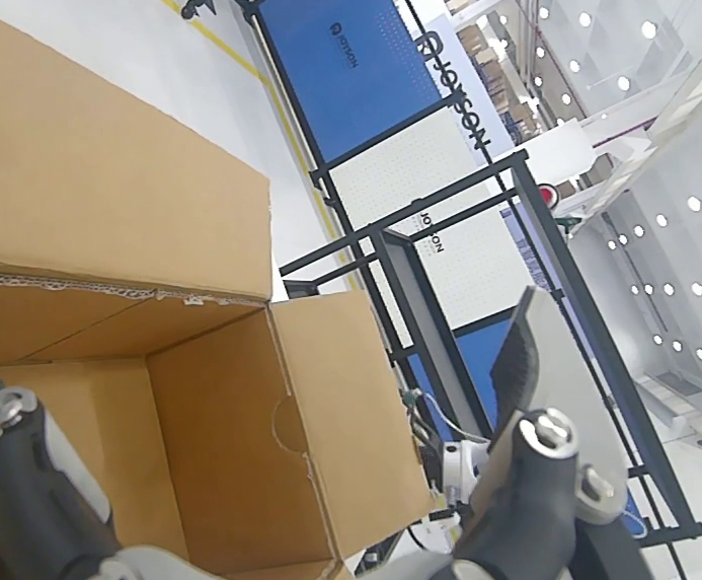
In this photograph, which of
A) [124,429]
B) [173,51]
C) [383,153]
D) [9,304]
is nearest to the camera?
[9,304]

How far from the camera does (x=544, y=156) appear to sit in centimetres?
434.6

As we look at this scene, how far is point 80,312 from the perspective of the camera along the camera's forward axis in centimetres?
28.3

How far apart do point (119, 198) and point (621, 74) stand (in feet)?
18.722

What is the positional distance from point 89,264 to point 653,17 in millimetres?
5273

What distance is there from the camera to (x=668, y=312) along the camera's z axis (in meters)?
5.347

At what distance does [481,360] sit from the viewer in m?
3.196

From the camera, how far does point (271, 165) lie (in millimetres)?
2891

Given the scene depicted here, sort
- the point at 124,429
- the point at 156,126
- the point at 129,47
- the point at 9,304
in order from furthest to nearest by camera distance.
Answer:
the point at 129,47 → the point at 124,429 → the point at 156,126 → the point at 9,304

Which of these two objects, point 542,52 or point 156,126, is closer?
point 156,126

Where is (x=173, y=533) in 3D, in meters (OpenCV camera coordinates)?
(-0.164, 0.228, 0.437)

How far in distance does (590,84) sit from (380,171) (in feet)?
9.990

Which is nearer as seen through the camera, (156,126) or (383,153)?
(156,126)

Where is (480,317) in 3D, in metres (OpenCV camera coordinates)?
(0.814, 0.175, 3.204)

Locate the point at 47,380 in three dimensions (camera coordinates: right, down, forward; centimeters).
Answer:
(-24.5, 7.4, 36.4)

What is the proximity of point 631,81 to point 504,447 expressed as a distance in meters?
5.741

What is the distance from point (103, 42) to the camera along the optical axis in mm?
1755

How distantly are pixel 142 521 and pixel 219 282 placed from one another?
0.761 ft

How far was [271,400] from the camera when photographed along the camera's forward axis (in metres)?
0.433

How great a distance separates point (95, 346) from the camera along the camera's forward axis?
14.75 inches

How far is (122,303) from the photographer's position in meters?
0.296

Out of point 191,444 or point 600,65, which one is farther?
point 600,65

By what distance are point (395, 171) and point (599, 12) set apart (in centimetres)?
302.1
